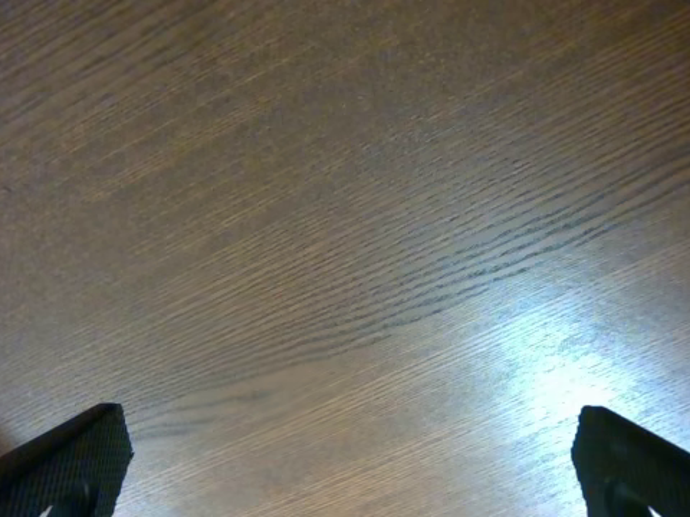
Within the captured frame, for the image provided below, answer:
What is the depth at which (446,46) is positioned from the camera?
21.0 centimetres

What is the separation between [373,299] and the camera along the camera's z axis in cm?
24.9

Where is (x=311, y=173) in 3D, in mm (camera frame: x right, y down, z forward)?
(-16, -41, 227)

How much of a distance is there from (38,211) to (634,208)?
0.300 meters

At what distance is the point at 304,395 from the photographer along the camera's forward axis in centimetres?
26.6

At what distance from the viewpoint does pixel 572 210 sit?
0.775 ft

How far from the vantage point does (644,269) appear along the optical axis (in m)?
0.248

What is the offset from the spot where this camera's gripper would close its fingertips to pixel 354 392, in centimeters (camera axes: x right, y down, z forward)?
(0.5, 4.2, 17.1)

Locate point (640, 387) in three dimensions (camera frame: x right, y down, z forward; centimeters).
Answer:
(17.4, 7.6, 27.2)

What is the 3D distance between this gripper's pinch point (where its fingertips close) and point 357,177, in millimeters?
152

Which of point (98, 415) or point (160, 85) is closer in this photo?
point (98, 415)

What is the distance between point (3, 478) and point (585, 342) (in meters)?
0.269

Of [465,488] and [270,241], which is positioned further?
[465,488]

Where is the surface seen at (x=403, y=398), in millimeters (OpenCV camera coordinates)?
(33, 81, 269)

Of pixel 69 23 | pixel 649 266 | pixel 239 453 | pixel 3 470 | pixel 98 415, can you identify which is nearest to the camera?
pixel 3 470

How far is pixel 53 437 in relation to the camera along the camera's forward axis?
0.076 metres

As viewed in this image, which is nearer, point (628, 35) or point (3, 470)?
point (3, 470)

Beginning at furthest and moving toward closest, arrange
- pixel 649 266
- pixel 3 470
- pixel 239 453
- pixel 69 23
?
pixel 239 453
pixel 649 266
pixel 69 23
pixel 3 470

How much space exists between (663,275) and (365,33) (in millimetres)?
201

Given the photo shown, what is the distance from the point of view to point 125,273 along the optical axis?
240mm

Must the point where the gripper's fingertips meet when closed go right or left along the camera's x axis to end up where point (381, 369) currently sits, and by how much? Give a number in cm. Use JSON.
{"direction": "right", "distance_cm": 2.0}

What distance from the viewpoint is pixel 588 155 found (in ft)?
0.747

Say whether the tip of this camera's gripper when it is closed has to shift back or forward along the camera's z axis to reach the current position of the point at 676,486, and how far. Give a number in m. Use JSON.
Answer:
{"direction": "back", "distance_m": 0.029}

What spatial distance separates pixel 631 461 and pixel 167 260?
0.707ft

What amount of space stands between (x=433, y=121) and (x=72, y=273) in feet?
0.646

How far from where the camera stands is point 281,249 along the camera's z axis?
23.8 cm

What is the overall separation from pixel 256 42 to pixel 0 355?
0.215m
